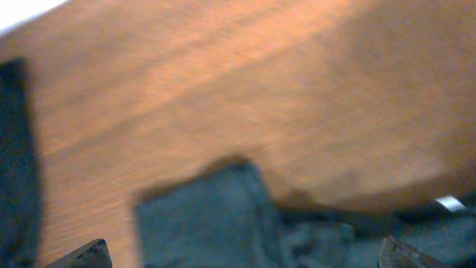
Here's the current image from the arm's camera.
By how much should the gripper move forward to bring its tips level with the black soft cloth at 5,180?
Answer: 0.193 metres ahead.
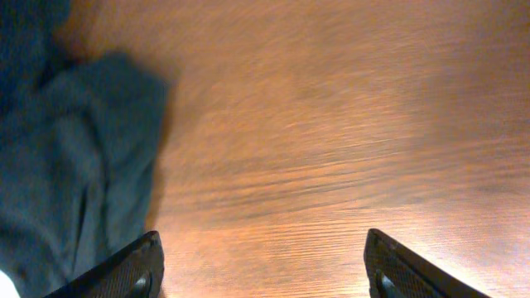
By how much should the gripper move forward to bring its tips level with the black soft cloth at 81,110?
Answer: 0.095 metres ahead.
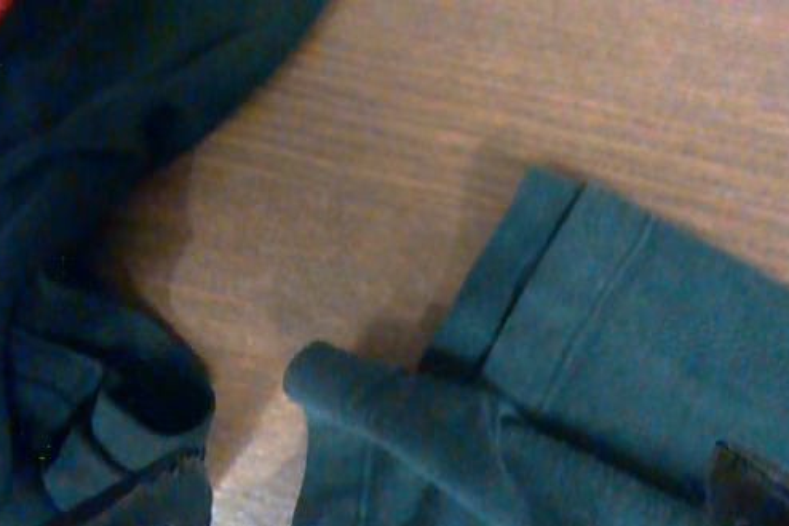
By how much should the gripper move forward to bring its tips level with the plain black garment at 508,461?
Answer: 0.042 metres ahead.
